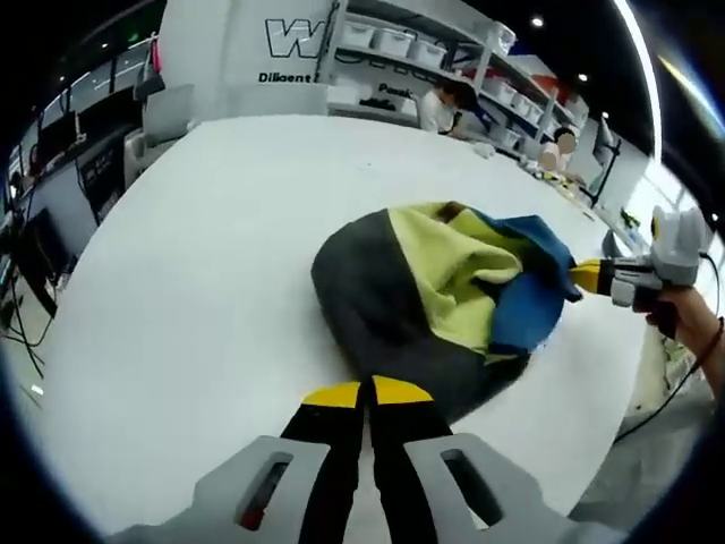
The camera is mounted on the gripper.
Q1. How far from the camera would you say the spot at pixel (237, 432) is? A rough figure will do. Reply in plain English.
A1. The spot at pixel (237, 432) is at a depth of 0.10 m.

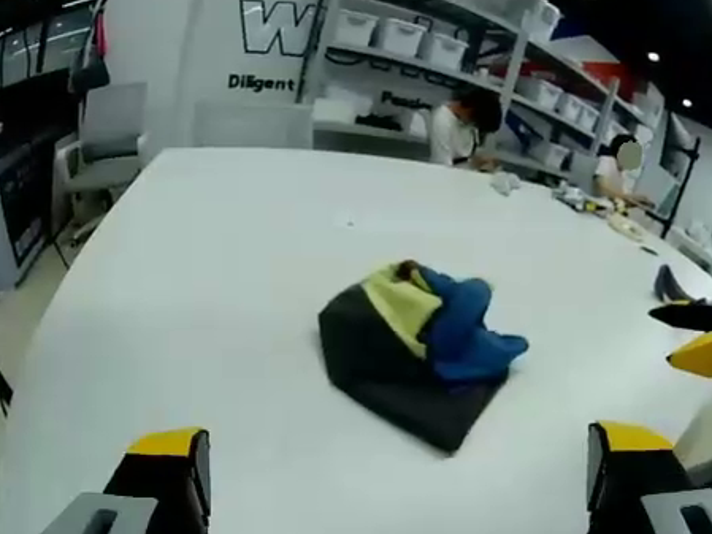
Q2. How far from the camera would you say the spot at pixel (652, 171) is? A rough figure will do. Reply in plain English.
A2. The spot at pixel (652, 171) is at a depth of 3.36 m.

